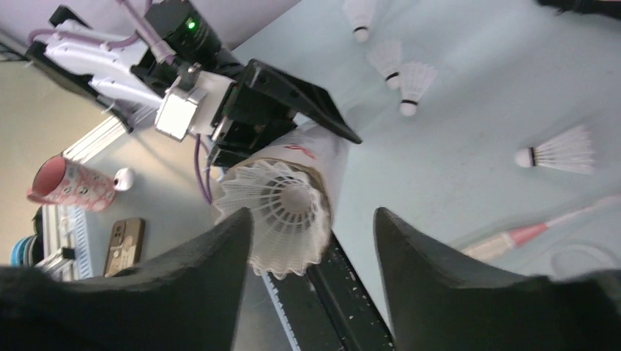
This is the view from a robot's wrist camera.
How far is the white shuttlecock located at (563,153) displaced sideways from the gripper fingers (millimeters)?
316 mm to the right
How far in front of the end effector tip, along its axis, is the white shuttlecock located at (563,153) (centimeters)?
Roughly 18.9 cm
